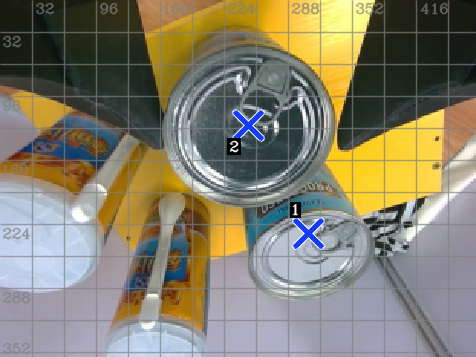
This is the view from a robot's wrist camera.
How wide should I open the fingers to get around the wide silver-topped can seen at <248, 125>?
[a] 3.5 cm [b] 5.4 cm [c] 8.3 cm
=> c
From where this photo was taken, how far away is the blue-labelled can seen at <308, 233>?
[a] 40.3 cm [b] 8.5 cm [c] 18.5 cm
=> c
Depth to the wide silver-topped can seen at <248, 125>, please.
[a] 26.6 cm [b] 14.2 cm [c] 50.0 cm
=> b
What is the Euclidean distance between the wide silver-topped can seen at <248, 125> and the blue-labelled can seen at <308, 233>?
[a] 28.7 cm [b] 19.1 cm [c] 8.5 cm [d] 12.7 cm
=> c
